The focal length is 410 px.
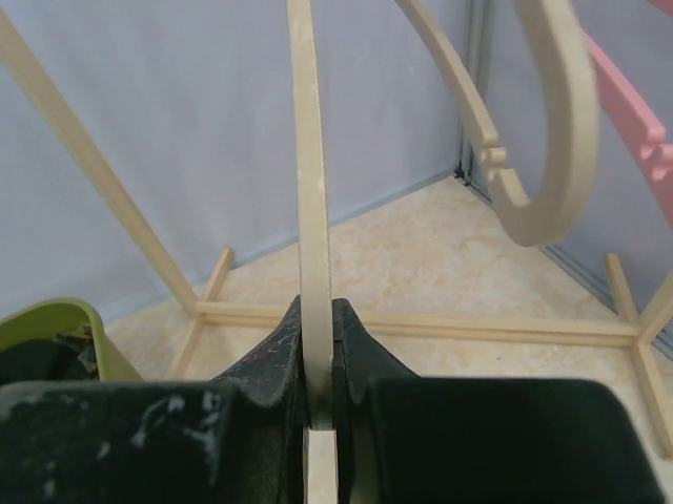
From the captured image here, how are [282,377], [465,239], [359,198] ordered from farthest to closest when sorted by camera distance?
1. [359,198]
2. [465,239]
3. [282,377]

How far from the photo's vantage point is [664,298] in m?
0.43

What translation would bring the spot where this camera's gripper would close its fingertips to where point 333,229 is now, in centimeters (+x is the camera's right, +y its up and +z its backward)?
(-0.1, 6.7, -59.1)

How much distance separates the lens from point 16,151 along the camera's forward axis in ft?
1.64

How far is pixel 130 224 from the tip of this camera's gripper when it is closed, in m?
0.41

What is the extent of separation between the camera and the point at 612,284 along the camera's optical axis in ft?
1.83

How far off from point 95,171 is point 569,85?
1.466ft

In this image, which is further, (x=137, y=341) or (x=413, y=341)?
(x=137, y=341)

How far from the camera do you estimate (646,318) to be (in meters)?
0.46

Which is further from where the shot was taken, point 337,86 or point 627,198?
point 337,86

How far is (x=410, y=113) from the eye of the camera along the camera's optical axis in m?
0.70

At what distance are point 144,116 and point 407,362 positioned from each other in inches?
18.66

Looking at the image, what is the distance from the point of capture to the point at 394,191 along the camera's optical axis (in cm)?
78.8

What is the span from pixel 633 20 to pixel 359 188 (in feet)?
1.45

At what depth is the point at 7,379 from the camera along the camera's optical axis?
1.444 ft

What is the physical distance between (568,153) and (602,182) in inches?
20.69

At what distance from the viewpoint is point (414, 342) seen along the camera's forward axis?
0.56m

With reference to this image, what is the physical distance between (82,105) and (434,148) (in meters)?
0.57

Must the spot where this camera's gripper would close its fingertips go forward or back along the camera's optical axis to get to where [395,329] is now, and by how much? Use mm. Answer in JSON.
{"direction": "forward", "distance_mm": 417}

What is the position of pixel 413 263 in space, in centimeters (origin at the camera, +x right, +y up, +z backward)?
(12.3, -1.2, -65.6)

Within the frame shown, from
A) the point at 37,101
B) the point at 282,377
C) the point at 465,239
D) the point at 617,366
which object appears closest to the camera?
the point at 282,377

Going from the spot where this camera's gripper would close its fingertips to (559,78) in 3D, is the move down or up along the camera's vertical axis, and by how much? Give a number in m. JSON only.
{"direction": "up", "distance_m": 0.069}

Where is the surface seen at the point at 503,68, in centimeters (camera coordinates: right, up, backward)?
(25.7, 28.8, -63.0)

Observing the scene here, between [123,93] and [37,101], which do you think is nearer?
[37,101]

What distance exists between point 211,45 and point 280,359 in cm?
53.4

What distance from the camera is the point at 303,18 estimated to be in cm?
11.5

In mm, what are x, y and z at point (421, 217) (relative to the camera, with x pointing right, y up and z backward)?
(149, 66, -723)
